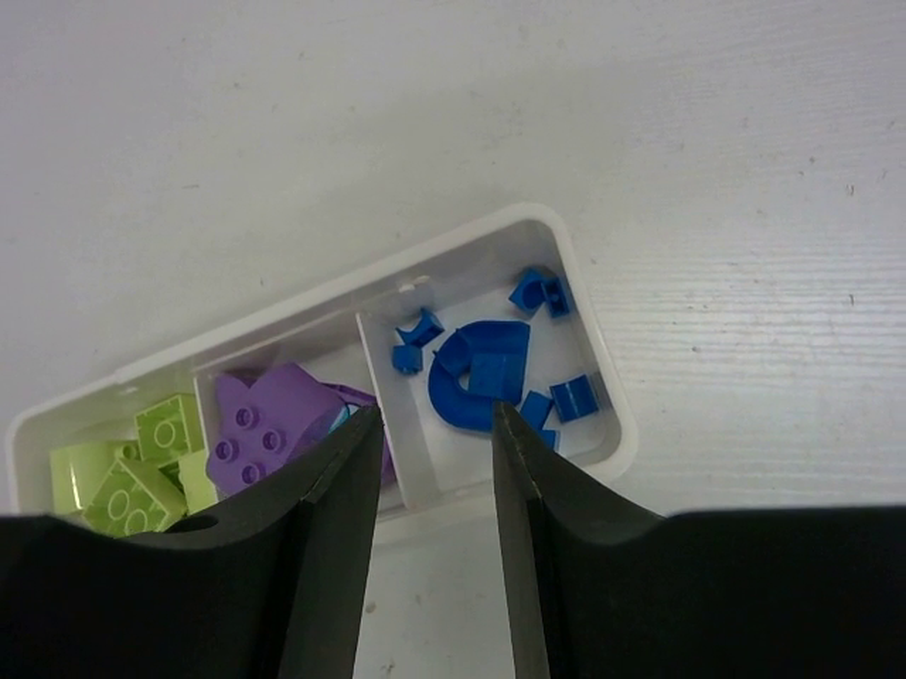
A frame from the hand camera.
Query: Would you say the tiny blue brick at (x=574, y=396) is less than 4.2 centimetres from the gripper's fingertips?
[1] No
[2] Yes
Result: 1
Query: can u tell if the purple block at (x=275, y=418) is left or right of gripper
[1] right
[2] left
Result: 2
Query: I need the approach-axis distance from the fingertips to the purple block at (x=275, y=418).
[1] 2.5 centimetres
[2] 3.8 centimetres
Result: 2
